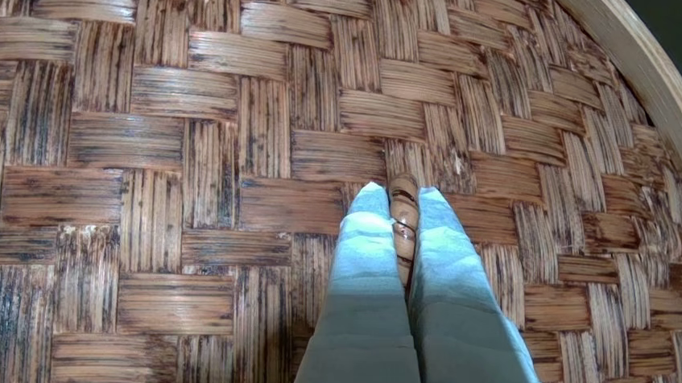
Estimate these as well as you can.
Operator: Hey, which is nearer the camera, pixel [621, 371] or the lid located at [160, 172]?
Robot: lid located at [160, 172]
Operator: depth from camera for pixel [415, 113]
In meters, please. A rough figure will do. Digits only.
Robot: 0.14
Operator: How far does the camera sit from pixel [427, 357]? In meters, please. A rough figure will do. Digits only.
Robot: 0.08
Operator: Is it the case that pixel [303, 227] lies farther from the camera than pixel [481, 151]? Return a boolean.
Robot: false
